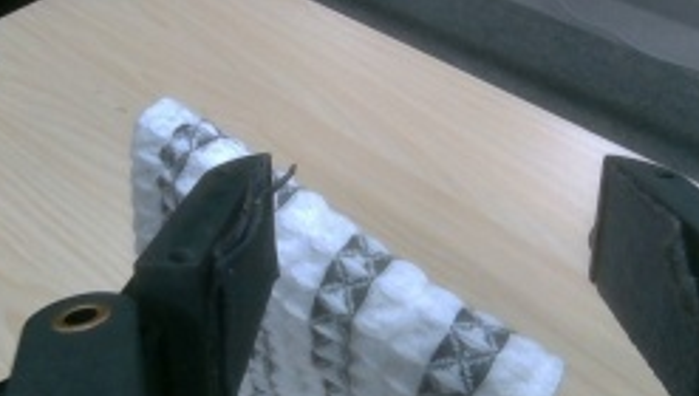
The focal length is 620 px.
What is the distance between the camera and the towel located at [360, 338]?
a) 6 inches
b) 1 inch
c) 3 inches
a) 6 inches
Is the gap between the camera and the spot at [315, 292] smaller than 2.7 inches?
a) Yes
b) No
b) No
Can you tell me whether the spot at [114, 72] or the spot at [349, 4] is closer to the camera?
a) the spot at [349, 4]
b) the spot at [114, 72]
b) the spot at [114, 72]
